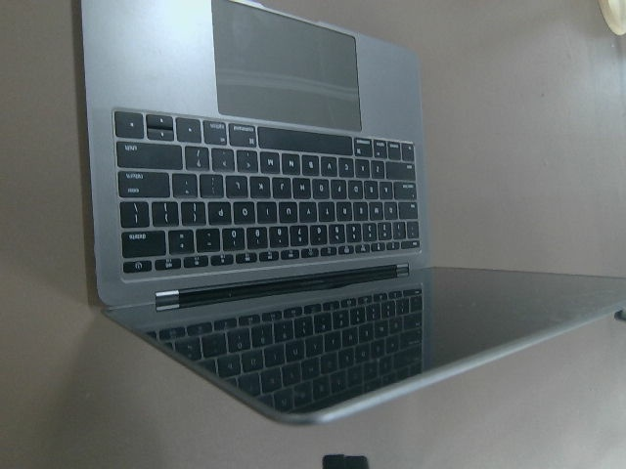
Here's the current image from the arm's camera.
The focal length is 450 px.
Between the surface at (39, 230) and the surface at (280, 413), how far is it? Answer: 21 centimeters
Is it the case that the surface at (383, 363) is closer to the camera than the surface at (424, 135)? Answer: yes
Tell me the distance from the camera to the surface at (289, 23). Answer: 37 centimeters
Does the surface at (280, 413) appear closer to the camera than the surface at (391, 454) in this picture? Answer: yes
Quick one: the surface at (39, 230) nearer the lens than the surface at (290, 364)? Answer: no
